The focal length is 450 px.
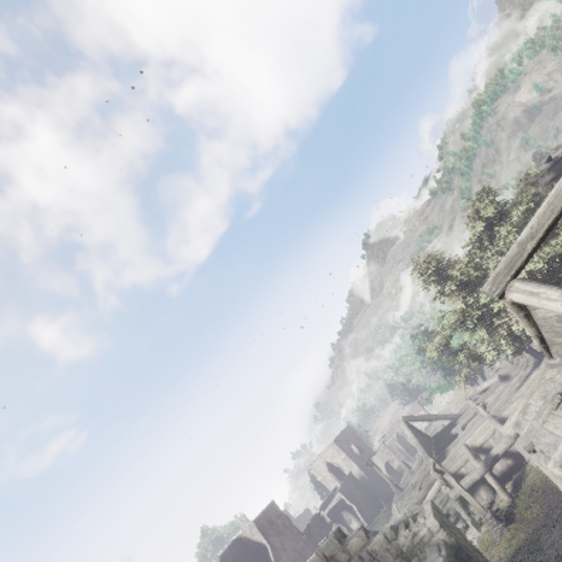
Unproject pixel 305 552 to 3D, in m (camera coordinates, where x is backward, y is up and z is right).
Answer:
(-42.18, -26.23, 2.64)

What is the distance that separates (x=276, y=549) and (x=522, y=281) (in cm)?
4103

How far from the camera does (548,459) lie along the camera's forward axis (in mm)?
8957

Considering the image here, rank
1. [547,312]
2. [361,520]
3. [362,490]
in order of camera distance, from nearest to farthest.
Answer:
[547,312] → [361,520] → [362,490]

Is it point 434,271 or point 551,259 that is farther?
point 434,271

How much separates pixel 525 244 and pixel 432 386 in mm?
37327

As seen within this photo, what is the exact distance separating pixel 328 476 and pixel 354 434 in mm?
6852

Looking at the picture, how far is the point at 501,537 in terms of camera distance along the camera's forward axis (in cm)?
1943

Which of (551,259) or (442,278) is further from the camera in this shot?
(442,278)

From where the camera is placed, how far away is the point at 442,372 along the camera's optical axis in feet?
124

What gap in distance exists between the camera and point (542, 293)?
294 inches

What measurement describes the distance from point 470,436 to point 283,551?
82.6 feet

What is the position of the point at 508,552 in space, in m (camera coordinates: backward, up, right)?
(-18.14, -12.12, 10.17)

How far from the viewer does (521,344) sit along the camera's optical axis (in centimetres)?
2036

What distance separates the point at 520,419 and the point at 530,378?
14.6 metres

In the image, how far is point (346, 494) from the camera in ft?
181

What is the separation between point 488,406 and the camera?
26539mm

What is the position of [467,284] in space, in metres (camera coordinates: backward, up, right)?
(-19.88, -0.19, 8.71)

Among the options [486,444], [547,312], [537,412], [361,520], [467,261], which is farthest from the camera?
[361,520]

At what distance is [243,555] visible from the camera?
148 feet

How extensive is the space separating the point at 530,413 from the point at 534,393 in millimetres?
1000

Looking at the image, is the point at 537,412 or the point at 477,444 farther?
the point at 477,444

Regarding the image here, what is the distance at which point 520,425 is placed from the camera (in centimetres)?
1134
